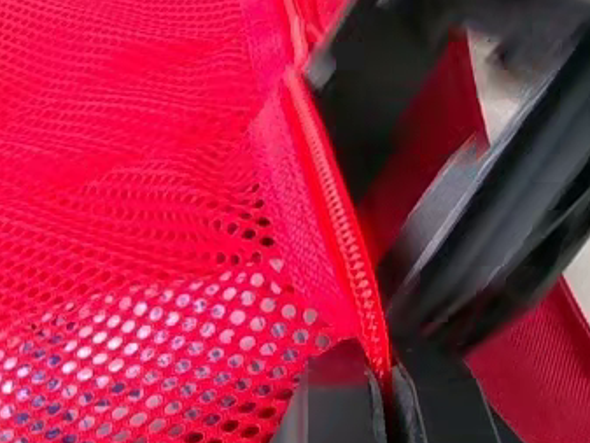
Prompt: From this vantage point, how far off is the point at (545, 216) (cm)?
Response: Somewhere near 9.7 cm.

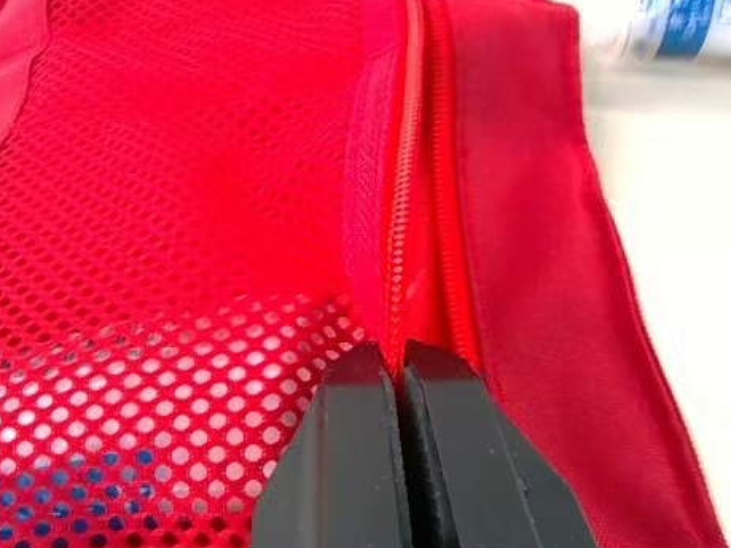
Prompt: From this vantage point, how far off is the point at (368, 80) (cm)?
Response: Somewhere near 14.8 cm.

